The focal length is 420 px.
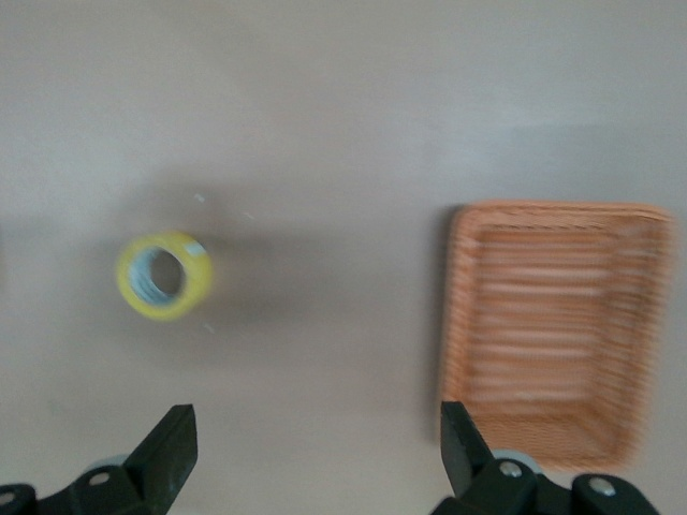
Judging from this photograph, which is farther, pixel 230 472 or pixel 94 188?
pixel 230 472

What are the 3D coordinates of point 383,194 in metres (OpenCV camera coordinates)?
(0.048, -0.083, 0.534)

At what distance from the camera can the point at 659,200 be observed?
1.678 feet

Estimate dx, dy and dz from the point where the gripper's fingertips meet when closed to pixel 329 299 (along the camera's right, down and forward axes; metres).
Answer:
(-0.012, -0.005, 0.399)

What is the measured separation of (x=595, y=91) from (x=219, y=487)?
2.453ft

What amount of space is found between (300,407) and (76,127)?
0.487 metres

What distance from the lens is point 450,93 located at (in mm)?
508

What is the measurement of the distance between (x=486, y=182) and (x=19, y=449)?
0.789 m

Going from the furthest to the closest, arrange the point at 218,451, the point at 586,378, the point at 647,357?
the point at 218,451, the point at 586,378, the point at 647,357

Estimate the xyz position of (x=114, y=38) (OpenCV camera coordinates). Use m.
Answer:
(-0.295, -0.282, 0.523)

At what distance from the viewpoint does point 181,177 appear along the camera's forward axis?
21.67 inches

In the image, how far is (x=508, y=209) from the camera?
1.580 ft

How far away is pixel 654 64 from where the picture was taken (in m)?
0.486

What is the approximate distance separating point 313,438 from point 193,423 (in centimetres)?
48.9

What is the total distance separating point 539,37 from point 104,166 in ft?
1.889

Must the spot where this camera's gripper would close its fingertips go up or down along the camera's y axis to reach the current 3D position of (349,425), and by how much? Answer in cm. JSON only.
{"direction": "down", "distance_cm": 17.8}

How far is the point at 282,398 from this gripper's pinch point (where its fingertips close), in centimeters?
45.8

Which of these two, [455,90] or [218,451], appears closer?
[455,90]

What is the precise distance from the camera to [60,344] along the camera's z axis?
60.3 centimetres

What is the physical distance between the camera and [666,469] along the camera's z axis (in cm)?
57.0

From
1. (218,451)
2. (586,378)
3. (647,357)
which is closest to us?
(647,357)

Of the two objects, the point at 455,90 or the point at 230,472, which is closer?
the point at 455,90

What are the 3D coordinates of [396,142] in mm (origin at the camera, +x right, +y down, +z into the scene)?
(63, -147, 522)

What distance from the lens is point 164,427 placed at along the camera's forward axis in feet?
0.425

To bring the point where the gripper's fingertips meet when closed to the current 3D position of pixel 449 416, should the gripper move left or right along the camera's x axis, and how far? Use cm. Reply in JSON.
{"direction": "right", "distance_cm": 4.5}

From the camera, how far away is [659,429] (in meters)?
0.562

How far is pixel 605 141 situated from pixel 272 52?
1.398ft
